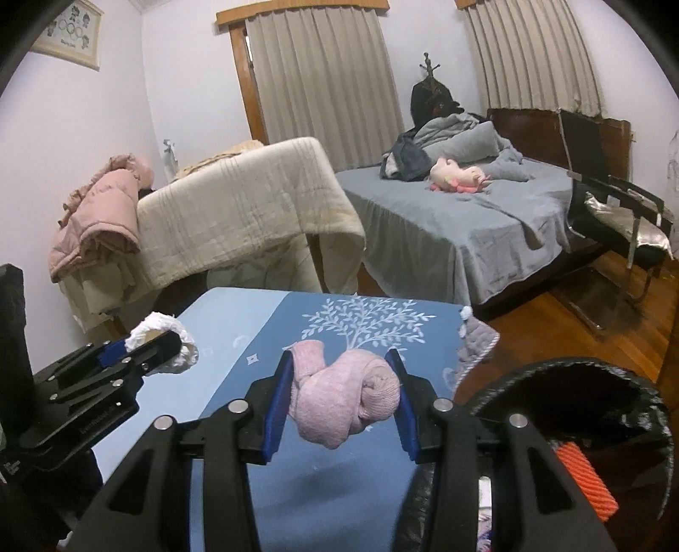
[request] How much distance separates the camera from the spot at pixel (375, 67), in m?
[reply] The spot at pixel (375, 67) sits about 2.04 m away.
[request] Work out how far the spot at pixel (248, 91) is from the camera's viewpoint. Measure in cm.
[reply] The spot at pixel (248, 91) sits about 193 cm away.
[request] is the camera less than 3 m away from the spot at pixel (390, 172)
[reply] Yes.
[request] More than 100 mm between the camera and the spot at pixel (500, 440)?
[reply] No.
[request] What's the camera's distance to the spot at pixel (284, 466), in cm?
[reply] 23 cm or so.
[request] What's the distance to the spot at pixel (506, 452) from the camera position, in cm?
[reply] It's 5 cm away.
